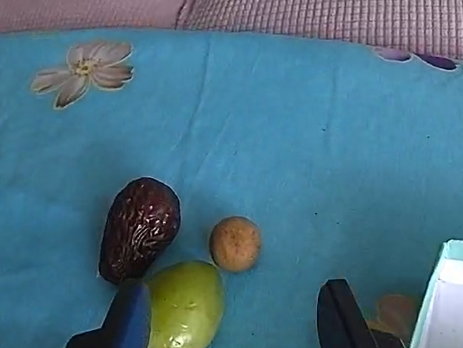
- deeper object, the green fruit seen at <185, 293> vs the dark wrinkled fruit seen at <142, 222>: dark wrinkled fruit
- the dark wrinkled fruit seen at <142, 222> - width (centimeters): 3.4
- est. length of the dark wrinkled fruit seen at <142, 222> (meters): 0.057
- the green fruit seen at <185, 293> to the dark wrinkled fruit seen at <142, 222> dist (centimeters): 4.9
